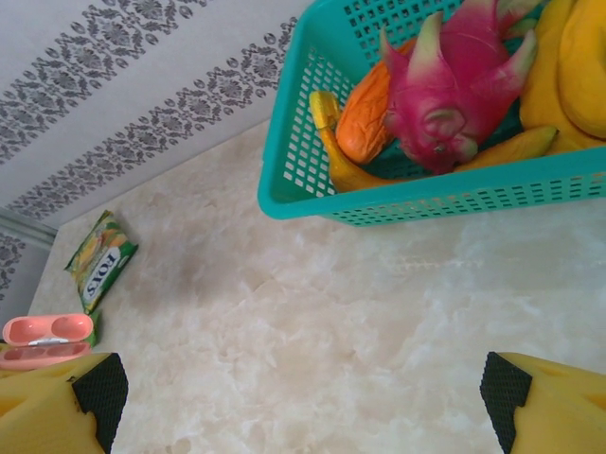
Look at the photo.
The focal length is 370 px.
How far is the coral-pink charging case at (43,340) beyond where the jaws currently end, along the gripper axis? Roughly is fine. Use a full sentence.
In the pointing direction, the distance still to close between the jaws and the coral-pink charging case at (43,340) is 15 cm.
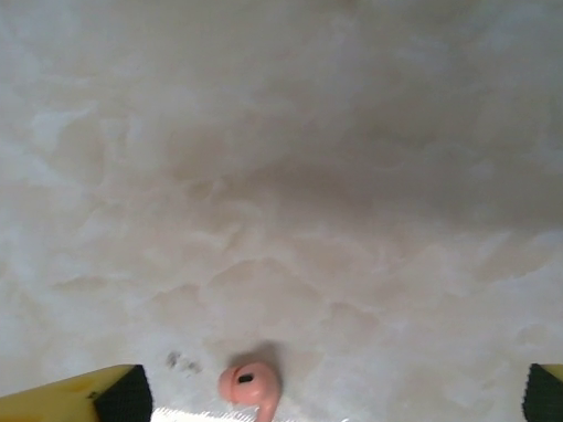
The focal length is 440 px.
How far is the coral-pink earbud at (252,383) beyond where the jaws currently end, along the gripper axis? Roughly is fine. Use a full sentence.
In the pointing direction, the distance still to close between the jaws and the coral-pink earbud at (252,383) is 5 cm.
